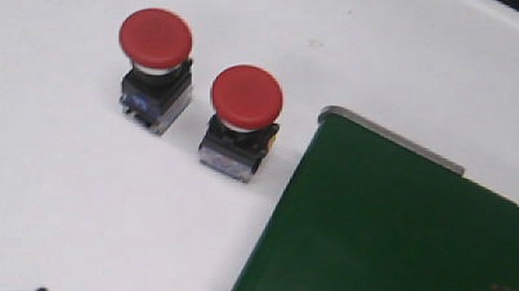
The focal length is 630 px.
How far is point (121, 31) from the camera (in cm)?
33.2
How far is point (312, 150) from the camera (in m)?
0.33
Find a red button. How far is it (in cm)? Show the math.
Position in the image: (156, 39)
Endpoints: (120, 39), (191, 39)
Size in the image = 191 - 120 = 71 px
True size ≈ 3.7 cm
Distance = focal length * true size / size in the image = 630 * 3.7 / 71 = 32.8 cm
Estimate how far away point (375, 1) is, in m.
0.47
